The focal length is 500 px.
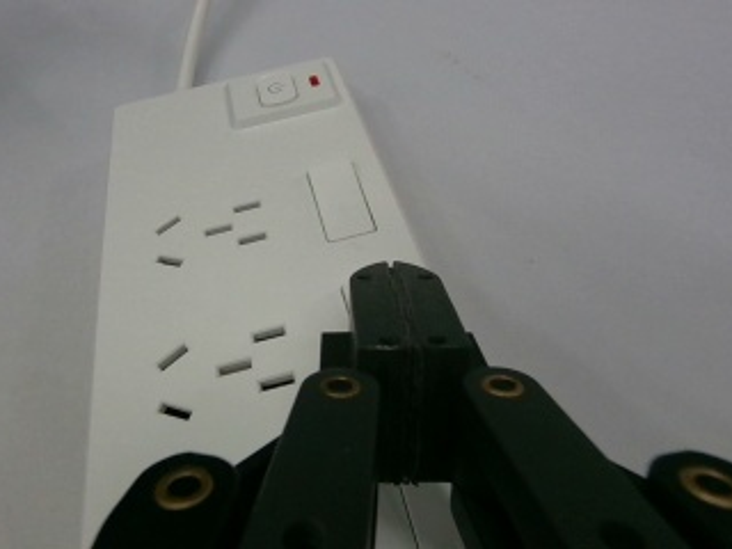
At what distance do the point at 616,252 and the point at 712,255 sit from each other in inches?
1.05

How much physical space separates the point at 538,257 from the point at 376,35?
0.482 feet

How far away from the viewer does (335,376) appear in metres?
0.07

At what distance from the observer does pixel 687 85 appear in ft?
0.65

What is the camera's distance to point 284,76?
174mm

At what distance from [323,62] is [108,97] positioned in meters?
0.12

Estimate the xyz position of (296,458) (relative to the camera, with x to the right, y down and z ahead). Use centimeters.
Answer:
(-0.8, 2.1, 5.7)

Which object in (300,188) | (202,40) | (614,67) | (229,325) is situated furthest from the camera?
(202,40)

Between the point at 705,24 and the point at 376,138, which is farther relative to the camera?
the point at 705,24

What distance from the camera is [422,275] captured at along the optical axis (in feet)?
0.32

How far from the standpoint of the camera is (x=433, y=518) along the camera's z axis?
75mm

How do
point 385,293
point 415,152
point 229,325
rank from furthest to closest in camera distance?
point 415,152 > point 229,325 > point 385,293

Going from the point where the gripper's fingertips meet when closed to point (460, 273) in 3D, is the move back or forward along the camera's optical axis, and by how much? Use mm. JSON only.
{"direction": "forward", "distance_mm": 40}

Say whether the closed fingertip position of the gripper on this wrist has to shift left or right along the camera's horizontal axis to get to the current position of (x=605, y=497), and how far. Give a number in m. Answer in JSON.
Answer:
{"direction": "right", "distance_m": 0.020}

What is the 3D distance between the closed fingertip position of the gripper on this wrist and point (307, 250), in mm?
29

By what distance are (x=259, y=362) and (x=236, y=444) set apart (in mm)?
21

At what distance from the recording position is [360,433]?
0.200 ft

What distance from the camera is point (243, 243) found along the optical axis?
133 millimetres

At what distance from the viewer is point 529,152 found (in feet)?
0.60

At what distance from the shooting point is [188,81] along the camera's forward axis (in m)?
0.21

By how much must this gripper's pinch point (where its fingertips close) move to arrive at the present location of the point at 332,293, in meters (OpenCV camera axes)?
(-0.013, -0.002, 0.009)

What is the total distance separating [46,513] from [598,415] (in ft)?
0.45

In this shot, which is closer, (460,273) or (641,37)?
(460,273)

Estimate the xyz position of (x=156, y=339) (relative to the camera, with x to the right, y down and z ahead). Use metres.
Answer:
(-0.050, 0.016, 0.117)

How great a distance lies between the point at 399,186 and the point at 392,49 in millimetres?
91

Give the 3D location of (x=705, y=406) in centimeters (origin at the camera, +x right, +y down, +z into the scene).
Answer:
(8.3, 3.2, 12.4)

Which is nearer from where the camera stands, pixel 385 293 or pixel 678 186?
pixel 385 293
